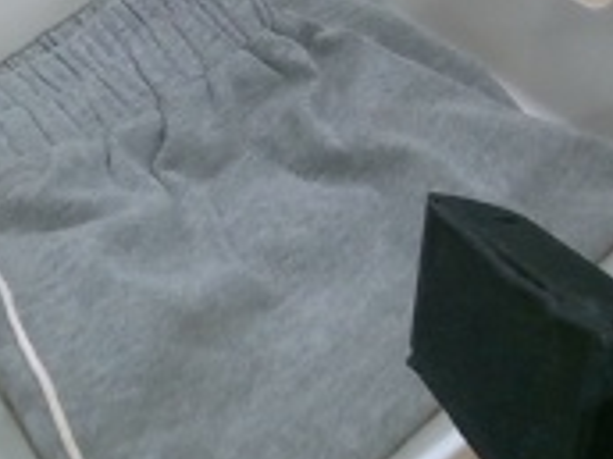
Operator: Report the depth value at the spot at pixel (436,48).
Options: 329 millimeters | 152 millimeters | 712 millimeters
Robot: 329 millimeters
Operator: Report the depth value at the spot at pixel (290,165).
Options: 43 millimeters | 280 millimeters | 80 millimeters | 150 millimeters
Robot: 280 millimeters
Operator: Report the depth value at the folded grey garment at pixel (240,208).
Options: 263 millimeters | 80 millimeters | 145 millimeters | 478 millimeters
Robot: 263 millimeters
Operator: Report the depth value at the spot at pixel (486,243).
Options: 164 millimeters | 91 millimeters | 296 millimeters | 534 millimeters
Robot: 91 millimeters
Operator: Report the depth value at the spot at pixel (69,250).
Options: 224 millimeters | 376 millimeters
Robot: 224 millimeters
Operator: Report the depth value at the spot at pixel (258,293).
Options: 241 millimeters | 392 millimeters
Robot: 241 millimeters
